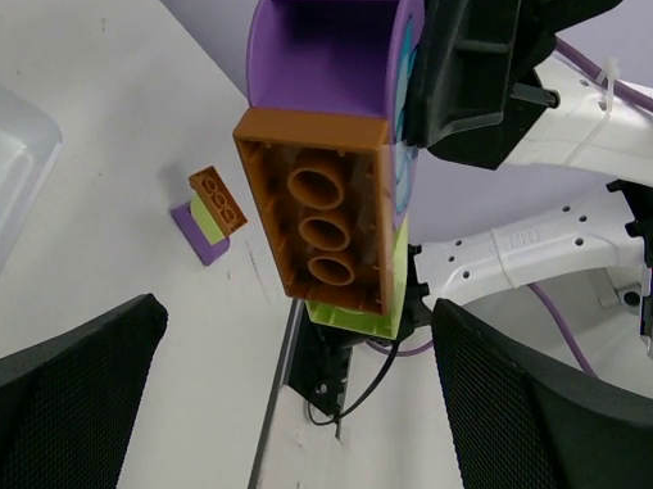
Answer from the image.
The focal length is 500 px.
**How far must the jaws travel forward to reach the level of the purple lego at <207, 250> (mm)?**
Approximately 220 millimeters.

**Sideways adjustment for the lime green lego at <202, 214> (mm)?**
Roughly 99 millimeters to the left.

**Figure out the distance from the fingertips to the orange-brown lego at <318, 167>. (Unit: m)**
My estimate: 0.053 meters.

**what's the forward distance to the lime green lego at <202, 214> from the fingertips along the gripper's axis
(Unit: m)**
I'd say 0.234 meters.

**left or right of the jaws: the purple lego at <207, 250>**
That's left.

